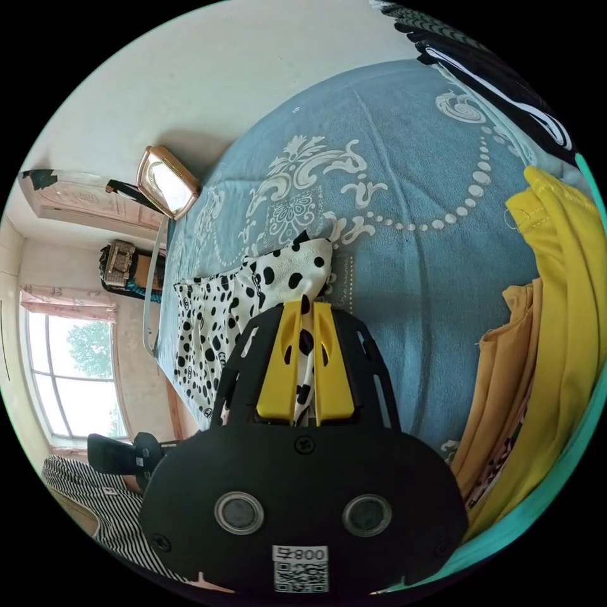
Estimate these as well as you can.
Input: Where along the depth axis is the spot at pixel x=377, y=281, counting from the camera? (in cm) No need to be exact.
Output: I'd estimate 18 cm.
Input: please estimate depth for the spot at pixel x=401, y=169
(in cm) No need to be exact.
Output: It's roughly 16 cm from the lens.
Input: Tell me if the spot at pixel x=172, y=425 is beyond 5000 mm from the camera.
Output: No.
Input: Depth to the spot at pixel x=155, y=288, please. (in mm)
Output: It's 2030 mm away.
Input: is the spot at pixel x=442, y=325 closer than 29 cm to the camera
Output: Yes.
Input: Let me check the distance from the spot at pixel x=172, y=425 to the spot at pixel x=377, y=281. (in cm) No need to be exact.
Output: About 461 cm, straight-line.
